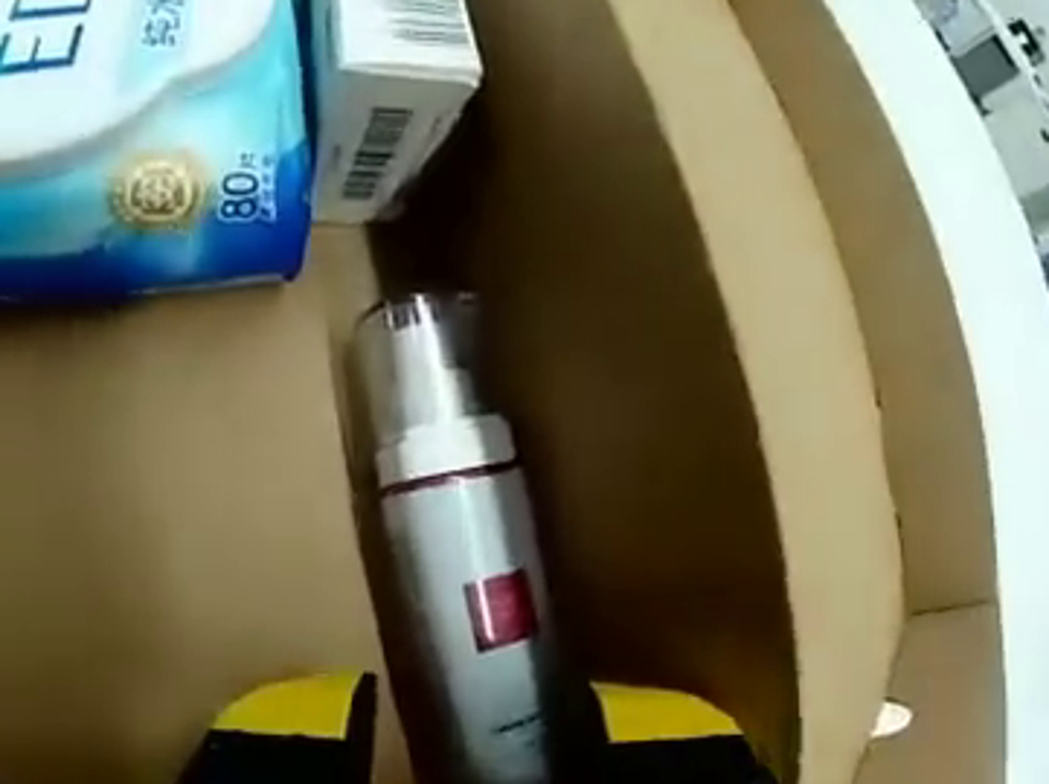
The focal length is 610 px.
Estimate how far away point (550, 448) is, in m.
0.121
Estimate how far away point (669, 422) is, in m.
0.092
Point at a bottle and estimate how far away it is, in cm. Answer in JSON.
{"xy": [451, 486], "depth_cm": 12.4}
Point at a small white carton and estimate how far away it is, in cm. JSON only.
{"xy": [393, 36], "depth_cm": 10.0}
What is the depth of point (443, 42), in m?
0.103
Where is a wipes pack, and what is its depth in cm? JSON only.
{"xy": [103, 132], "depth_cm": 8.3}
